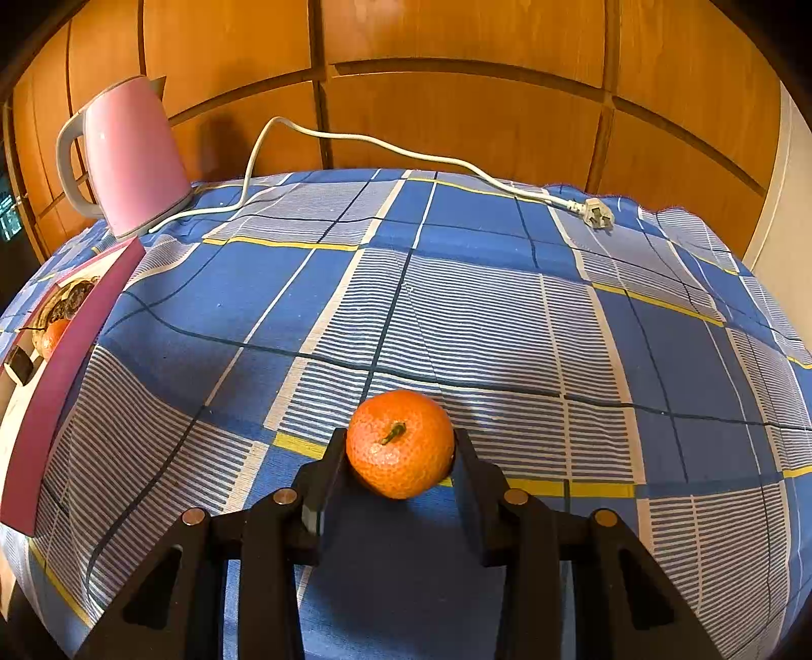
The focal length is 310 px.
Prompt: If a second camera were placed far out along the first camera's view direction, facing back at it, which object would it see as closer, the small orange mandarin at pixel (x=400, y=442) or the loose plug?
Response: the loose plug

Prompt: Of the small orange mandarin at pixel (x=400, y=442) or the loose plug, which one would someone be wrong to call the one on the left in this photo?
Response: the loose plug

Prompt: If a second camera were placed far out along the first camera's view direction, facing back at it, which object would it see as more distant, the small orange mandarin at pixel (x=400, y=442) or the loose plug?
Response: the small orange mandarin

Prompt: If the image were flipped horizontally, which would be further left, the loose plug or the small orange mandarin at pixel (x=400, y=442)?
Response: the loose plug

